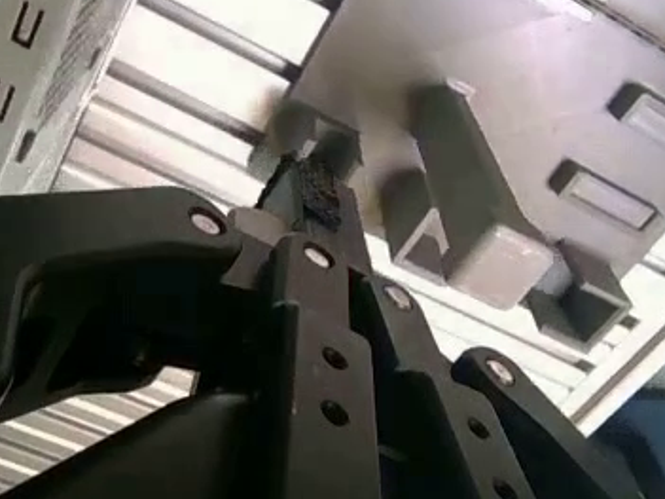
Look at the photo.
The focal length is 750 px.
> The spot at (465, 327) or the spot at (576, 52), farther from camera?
The spot at (465, 327).
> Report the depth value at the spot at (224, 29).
13.7 inches.
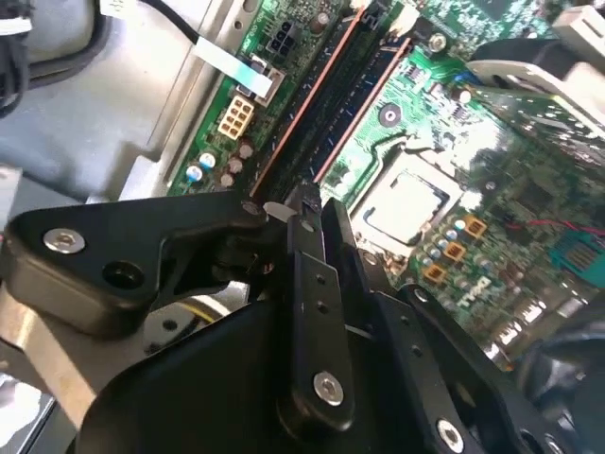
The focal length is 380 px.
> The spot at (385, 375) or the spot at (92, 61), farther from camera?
The spot at (92, 61).
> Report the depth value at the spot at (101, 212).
3.1 inches.
